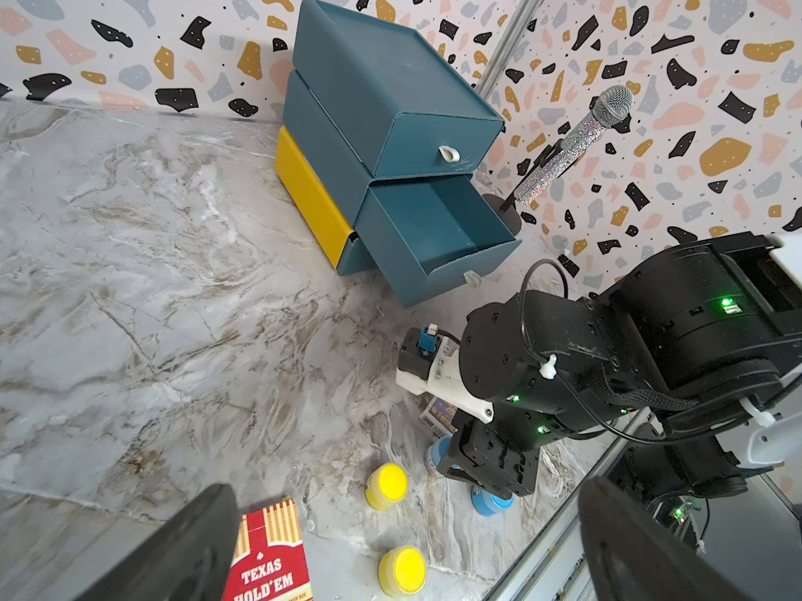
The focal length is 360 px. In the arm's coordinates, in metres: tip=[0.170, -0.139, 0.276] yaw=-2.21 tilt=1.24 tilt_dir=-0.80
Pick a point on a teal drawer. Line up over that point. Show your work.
Teal drawer: pixel (389, 102)
Where the gripper would land: (269, 588)
Error right in the picture ≈ -0.002 m
Error up in the picture ≈ 0.325 m
Picture right, in the arm's axes = (cos(yaw), sin(yaw)) = (cos(-2.21), sin(-2.21)) = (-0.597, -0.803)
Picture up, in the arm's axes = (-sin(yaw), cos(yaw)) = (0.803, -0.597)
Move = error right * picture right + error up * picture up = -0.002 * (-0.597, -0.803) + 0.325 * (0.803, -0.597) = (0.262, -0.192) m
Goal = tip + move = (0.170, -0.139) + (0.262, -0.192) = (0.432, -0.331) m
Length of the move = sqrt(0.262^2 + (-0.192)^2) = 0.325 m
Lined up already (within 0.02 m)? 0.325 >= 0.02, so no
